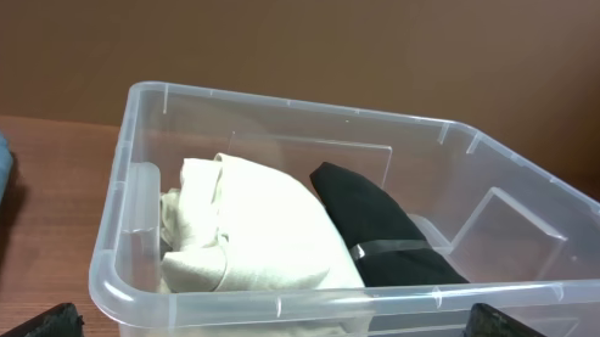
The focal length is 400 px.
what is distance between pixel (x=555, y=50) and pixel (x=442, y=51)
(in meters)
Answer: ~0.214 m
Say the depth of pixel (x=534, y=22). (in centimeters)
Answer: It's roughly 65.2 cm from the lens.
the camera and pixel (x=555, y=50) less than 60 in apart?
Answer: Yes.
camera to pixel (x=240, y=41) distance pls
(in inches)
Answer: About 21.6 in.
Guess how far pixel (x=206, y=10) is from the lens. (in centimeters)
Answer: Pixel (x=206, y=10) sits about 51.7 cm away.
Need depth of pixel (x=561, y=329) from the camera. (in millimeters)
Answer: I'd estimate 253 mm.
